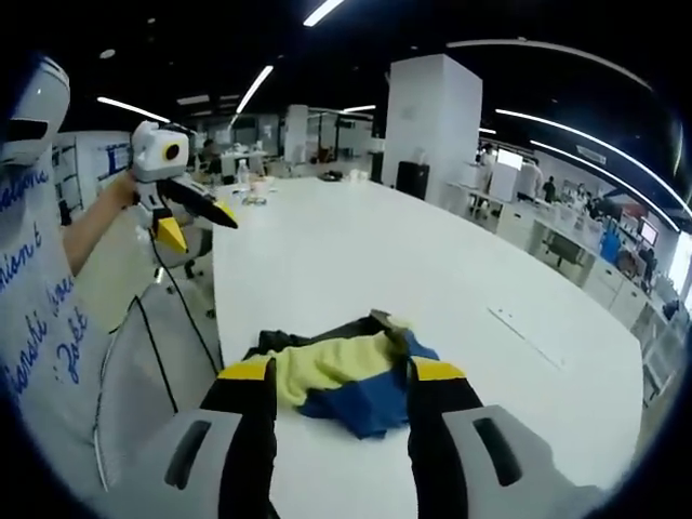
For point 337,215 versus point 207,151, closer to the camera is point 337,215.
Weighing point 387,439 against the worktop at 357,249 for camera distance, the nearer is point 387,439.
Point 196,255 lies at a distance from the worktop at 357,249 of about 1015 mm.
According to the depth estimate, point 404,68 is 2376 mm from the camera.
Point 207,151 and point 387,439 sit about 7167 mm from each other.
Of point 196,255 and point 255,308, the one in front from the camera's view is point 255,308.
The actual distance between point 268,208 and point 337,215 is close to 328 mm.
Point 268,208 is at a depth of 1003 mm.
